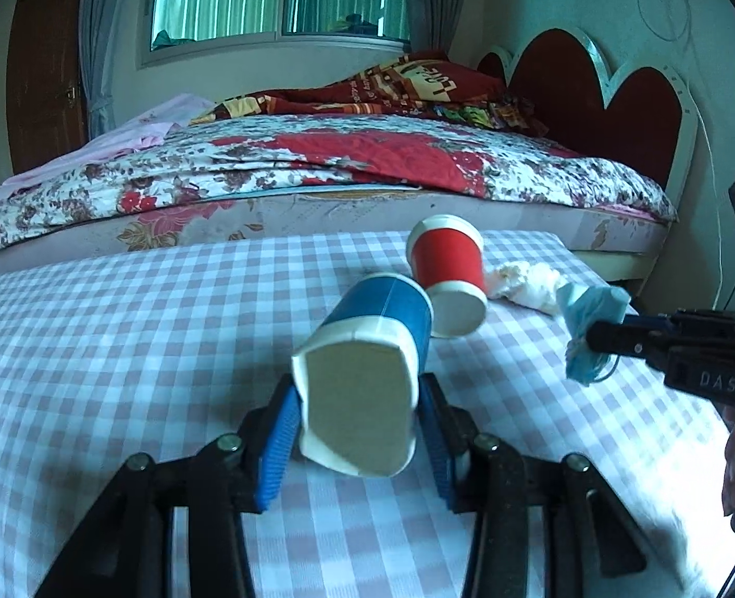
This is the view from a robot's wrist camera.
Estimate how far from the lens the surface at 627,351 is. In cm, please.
Somewhere near 13.0 centimetres.

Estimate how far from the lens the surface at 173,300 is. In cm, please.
Somewhere near 25.0 centimetres.

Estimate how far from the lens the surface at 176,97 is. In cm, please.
Somewhere near 110.8 centimetres.

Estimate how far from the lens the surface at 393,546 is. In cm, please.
Somewhere near 11.8 centimetres.

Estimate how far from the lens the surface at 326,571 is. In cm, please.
Somewhere near 10.5 centimetres.

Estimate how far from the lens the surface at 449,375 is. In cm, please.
Somewhere near 20.8 centimetres.

